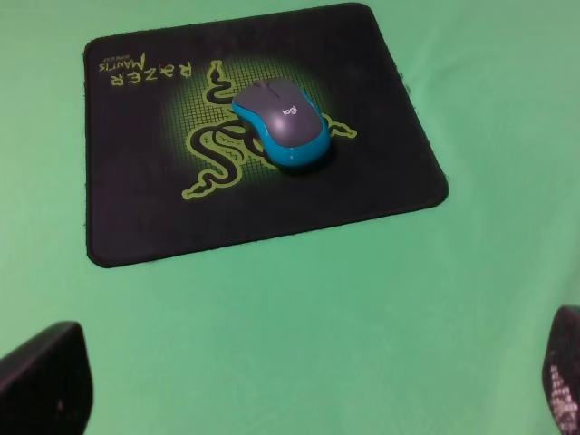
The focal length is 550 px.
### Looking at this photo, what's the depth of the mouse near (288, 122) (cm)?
41.6 cm

